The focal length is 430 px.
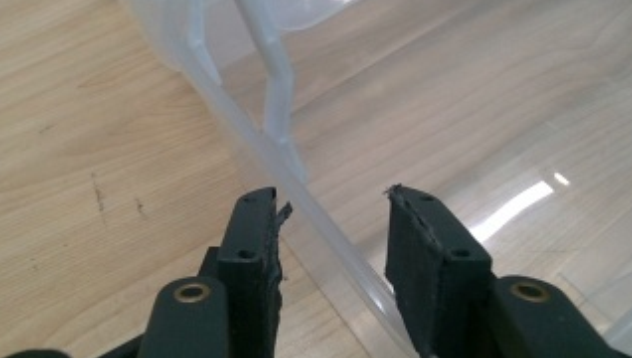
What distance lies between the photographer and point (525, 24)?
294mm

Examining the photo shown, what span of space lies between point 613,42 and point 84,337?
34.6 centimetres

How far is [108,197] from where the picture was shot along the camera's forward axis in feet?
0.795

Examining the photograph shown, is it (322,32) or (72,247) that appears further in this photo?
(322,32)

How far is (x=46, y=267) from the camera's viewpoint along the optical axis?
22.1 centimetres

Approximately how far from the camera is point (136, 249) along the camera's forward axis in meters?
0.224

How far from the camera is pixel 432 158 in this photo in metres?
0.241

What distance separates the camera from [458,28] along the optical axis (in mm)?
297

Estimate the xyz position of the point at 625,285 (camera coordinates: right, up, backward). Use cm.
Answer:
(13.8, -4.8, -19.9)

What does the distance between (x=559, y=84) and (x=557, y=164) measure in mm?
58

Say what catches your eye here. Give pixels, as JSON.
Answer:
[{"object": "box wall", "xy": [265, 130]}]

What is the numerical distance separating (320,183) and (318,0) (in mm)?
151

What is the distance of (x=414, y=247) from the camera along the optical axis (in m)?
0.091

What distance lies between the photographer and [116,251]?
8.79 inches

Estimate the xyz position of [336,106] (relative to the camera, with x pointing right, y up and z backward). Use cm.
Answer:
(1.2, 4.4, -26.6)

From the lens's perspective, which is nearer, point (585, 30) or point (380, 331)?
point (380, 331)

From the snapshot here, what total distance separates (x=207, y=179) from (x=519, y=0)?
244 millimetres

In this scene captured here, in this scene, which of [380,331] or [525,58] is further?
[525,58]
